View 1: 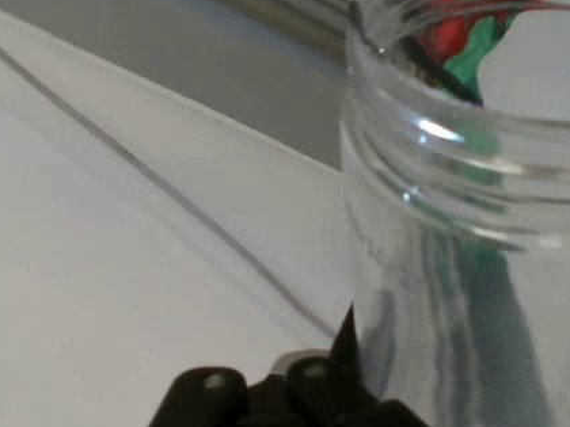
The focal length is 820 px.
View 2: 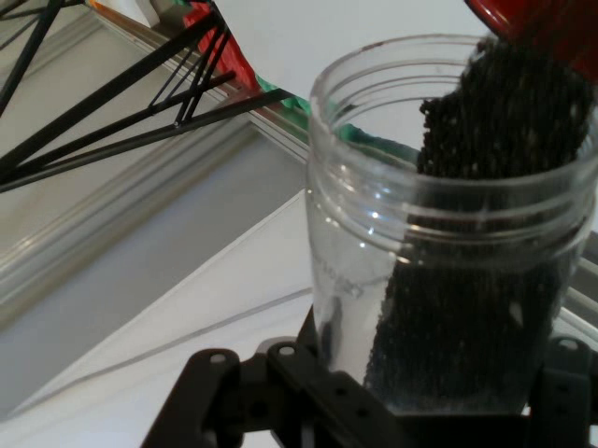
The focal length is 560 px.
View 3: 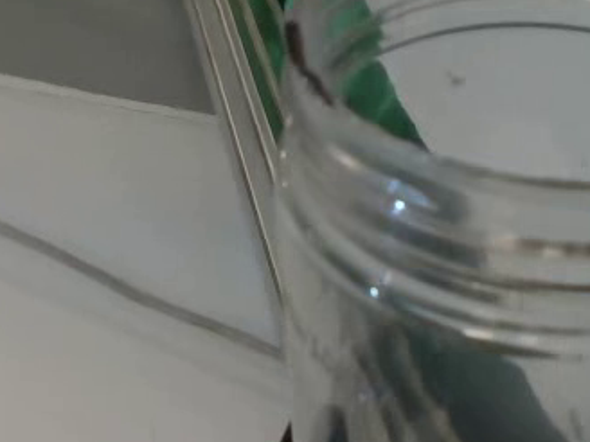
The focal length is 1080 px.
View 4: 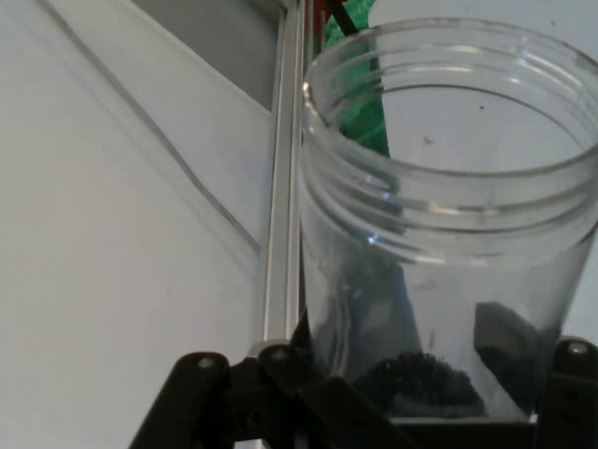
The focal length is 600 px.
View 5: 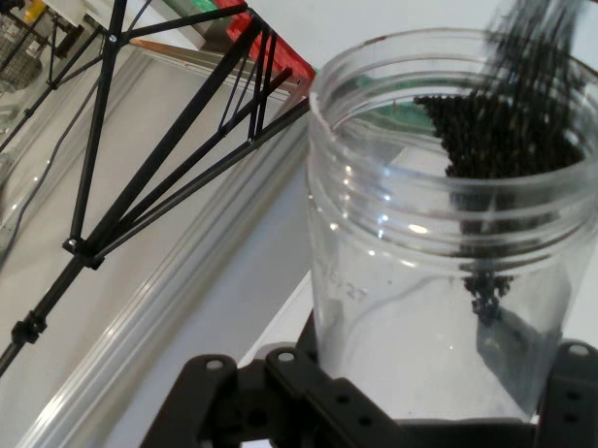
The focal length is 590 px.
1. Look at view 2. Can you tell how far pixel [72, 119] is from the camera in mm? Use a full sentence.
Pixel [72, 119] lies at roughly 803 millimetres from the camera.
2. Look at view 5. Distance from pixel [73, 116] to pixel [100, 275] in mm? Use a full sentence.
distance from pixel [100, 275] to pixel [73, 116] is roughly 1888 millimetres
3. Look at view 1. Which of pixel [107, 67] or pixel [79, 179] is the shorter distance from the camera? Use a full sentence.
Of pixel [79, 179] and pixel [107, 67], the one nearer the lens is pixel [79, 179].
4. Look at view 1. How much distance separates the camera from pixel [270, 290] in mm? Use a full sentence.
Looking through the camera, pixel [270, 290] is about 750 millimetres away.
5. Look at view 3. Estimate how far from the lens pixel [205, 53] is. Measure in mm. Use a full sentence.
Pixel [205, 53] appears at a camera distance of 896 millimetres.
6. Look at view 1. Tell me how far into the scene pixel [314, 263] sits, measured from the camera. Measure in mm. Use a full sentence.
Pixel [314, 263] is at a depth of 799 millimetres.
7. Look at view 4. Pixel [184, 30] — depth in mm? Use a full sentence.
Along the camera's viewing axis, pixel [184, 30] is 796 millimetres out.
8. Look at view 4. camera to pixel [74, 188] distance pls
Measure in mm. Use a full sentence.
In camera coordinates, pixel [74, 188] has a depth of 539 millimetres.
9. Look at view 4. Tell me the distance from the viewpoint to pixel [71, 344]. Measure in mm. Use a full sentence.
The distance from the camera to pixel [71, 344] comes out to 463 millimetres.
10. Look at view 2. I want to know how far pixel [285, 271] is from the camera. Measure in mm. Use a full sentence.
The estimated depth of pixel [285, 271] from the camera is 764 millimetres.
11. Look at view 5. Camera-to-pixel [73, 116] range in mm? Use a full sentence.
Looking through the camera, pixel [73, 116] is about 3138 millimetres away.
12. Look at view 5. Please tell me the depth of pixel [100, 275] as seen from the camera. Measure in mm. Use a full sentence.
The z-distance from the camera to pixel [100, 275] is 1525 millimetres.
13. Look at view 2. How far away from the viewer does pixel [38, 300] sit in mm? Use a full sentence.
The scene depth at pixel [38, 300] is 1009 millimetres.
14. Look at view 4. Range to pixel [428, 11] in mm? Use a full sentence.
The distance from the camera to pixel [428, 11] is 606 millimetres.
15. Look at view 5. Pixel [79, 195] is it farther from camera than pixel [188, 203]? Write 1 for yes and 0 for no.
0
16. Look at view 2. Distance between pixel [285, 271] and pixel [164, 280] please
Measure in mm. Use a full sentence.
Going straight from pixel [285, 271] to pixel [164, 280] covers 221 millimetres.
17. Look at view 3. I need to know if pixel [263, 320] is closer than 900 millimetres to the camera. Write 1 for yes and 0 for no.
1
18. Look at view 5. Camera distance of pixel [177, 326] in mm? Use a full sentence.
From where the picture was taken, pixel [177, 326] is about 1081 millimetres away.
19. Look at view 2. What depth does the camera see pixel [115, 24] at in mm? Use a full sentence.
Pixel [115, 24] has a depth from the camera of 2009 millimetres.
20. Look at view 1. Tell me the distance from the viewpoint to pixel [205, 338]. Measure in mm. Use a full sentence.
Relative to the camera, pixel [205, 338] sits at a depth of 682 millimetres.
